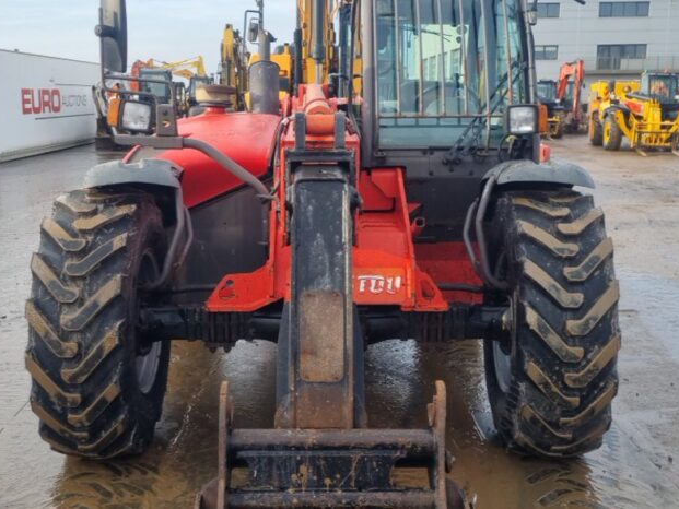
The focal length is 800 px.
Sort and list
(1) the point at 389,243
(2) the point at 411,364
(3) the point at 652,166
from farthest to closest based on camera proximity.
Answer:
(3) the point at 652,166 > (2) the point at 411,364 > (1) the point at 389,243

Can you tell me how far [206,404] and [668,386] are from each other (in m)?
3.06

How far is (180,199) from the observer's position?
4.22 metres

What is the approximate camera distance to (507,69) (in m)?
4.71

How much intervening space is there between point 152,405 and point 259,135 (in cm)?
201

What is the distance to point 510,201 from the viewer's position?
13.1 feet

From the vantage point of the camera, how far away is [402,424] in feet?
15.4

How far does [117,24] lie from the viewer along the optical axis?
10.7 feet

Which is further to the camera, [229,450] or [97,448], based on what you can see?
[97,448]

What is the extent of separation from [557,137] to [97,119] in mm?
16478

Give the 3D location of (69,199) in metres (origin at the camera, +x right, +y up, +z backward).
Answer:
(-1.36, 0.28, -4.01)

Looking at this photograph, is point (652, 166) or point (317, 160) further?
point (652, 166)

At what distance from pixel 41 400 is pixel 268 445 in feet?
4.85

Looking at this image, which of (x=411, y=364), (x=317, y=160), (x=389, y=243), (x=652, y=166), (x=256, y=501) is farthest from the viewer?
(x=652, y=166)

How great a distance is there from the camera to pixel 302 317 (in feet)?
9.82

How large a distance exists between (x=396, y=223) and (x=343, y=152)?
1021 millimetres

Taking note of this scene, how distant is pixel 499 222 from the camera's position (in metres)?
4.11

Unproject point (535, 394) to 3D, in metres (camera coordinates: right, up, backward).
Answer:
(0.90, -0.65, -3.73)

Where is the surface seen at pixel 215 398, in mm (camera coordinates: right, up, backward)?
(-782, -910, -5058)

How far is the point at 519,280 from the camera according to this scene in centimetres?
372

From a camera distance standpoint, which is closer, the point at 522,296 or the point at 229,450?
the point at 229,450

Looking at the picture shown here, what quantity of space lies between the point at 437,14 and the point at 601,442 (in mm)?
2574

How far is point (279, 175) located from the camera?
407 centimetres
